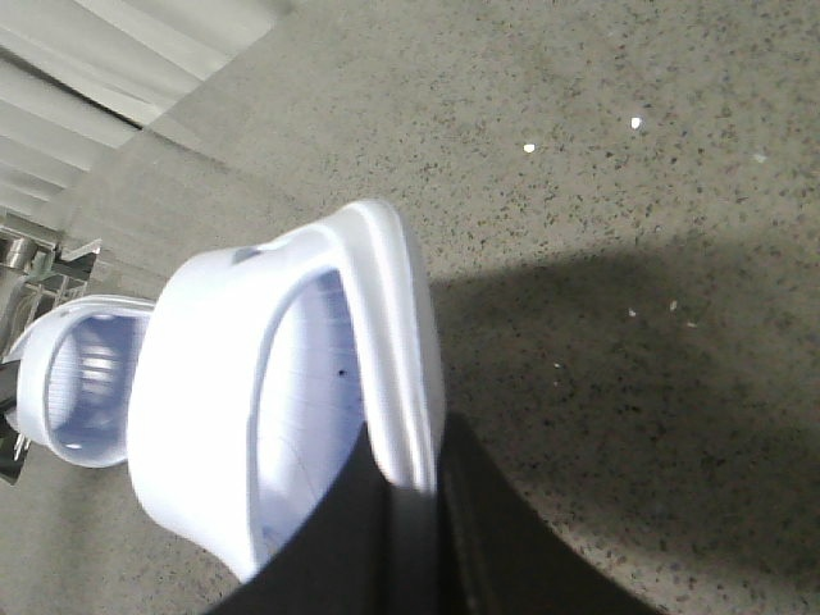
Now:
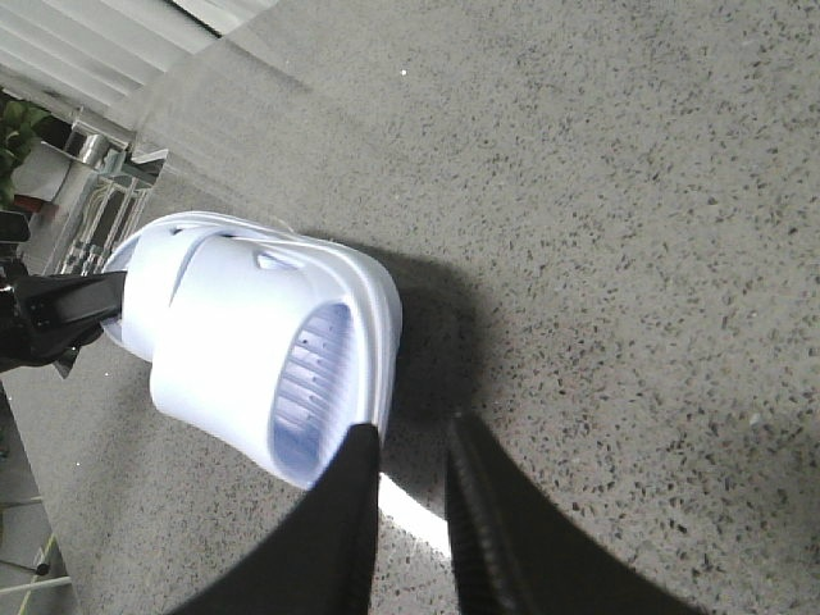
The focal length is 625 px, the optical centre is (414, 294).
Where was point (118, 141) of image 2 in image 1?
[45, 242]
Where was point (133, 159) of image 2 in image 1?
[63, 257]
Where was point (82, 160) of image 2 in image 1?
[9, 265]
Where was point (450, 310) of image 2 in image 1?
hidden
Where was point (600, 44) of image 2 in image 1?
[497, 60]
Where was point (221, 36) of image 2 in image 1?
[142, 127]
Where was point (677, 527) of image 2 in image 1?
[631, 409]
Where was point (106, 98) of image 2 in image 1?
[26, 207]
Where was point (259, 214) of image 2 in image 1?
hidden
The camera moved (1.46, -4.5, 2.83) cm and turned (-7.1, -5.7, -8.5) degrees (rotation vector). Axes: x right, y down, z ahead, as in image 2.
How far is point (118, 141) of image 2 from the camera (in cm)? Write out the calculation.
Same point in image 1: (45, 242)
Lens distortion: small
Without the rotation = (45, 242) rotated by (7.1, 5.7, 8.5) degrees = (134, 119)
Disparity in y = 119 - 141 = -22 px
Pixels from centre = 119 - 294 = -175 px
Depth = (focal length * move down - pixels from centre * move ahead) / disparity = (625 * (-4.5) - (-175) * 2.83) / (-22) = (-2812.5 - (-495.25)) / (-22) = -2317.25 / (-22) = 105.3 cm
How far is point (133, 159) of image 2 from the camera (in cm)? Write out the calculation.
Same point in image 1: (63, 257)
Lens distortion: small
Without the rotation = (63, 257) rotated by (7.1, 5.7, 8.5) degrees = (149, 136)
Disparity in y = 136 - 159 = -23 px
Pixels from centre = 136 - 294 = -158 px
Depth = (focal length * move down - pixels from centre * move ahead) / disparity = (625 * (-4.5) - (-158) * 2.83) / (-23) = (-2812.5 - (-447.14)) / (-23) = -2365.36 / (-23) = 102.8 cm
